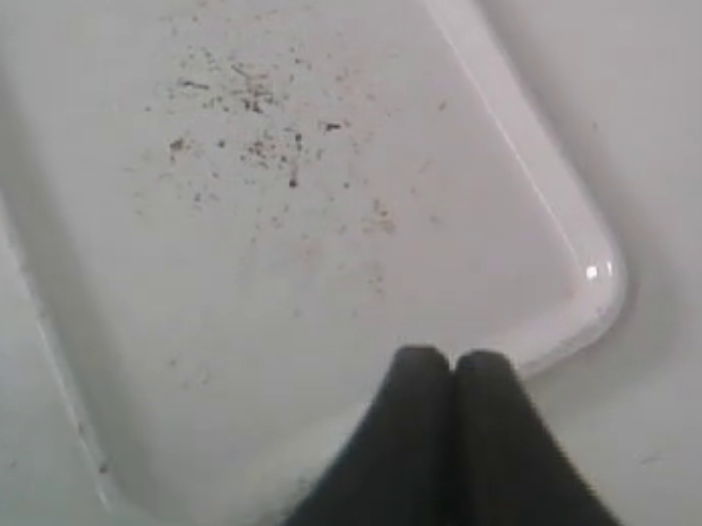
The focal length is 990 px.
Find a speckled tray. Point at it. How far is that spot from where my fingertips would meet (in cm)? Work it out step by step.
Where the fingertips would meet: at (447, 430), depth ≈ 12.0 cm
Speckled tray: at (264, 152), depth ≈ 36.6 cm
Ahead = object depth - fingertip depth = 36.6 - 12.0 = 24.6 cm
Right of the fingertips ≈ -6.9 cm
Down from the fingertips ≈ -3.7 cm
Total distance = sqrt(ahead^2 + right^2 + down^2) = sqrt(24.6^2 + (-6.9)^2 + (-3.7)^2) = 25.8 cm
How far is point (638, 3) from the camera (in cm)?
42.9
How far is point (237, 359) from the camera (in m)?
0.335
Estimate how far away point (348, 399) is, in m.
0.336
